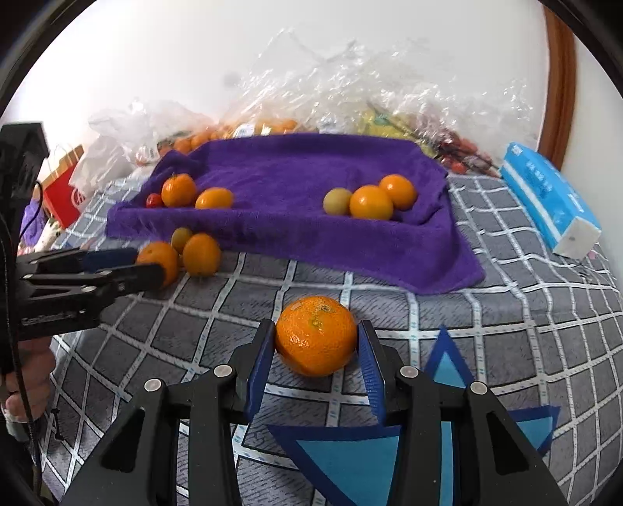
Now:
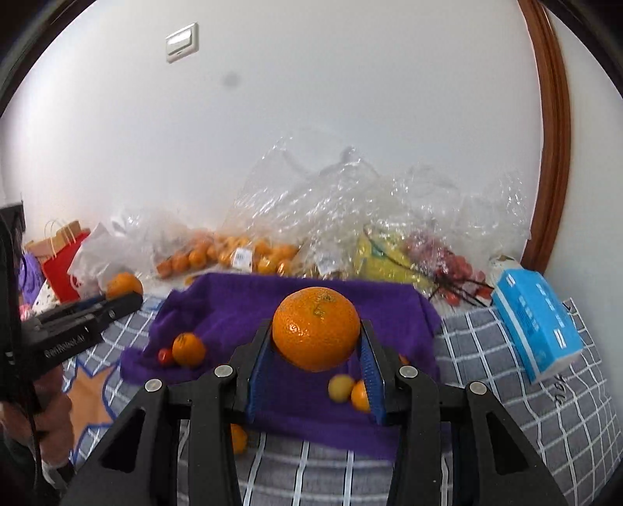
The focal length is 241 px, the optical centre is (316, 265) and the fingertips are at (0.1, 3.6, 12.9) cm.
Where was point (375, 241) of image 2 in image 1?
[379, 110]
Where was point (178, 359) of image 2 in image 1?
[167, 201]
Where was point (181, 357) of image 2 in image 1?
[170, 198]
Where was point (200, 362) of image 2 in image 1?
[190, 201]
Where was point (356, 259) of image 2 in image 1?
[359, 123]
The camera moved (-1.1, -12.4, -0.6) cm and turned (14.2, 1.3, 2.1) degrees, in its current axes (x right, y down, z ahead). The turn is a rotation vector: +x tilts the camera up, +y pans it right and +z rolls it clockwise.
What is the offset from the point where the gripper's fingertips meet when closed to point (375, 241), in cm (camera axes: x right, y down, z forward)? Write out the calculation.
In image 1: (379, 110)
Lens distortion: too large to triangulate
Depth ≈ 36.7 cm
Right of the camera ≈ 9.4 cm
Down from the camera ≈ -3.7 cm
Offset = (right, down, depth) - fingertips = (9.4, -3.7, 36.7) - (0.1, 3.6, 12.9) = (9.3, -7.3, 23.8) cm
Between the fingers? no
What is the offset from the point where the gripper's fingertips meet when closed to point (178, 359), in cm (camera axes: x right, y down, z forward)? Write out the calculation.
In image 1: (167, 201)
Lens distortion: too large to triangulate
Depth ≈ 24.0 cm
Right of the camera ≈ -16.6 cm
Down from the camera ≈ 11.4 cm
Offset = (right, down, depth) - fingertips = (-16.6, 11.4, 24.0) - (0.1, 3.6, 12.9) = (-16.7, 7.8, 11.1) cm
Between the fingers? no
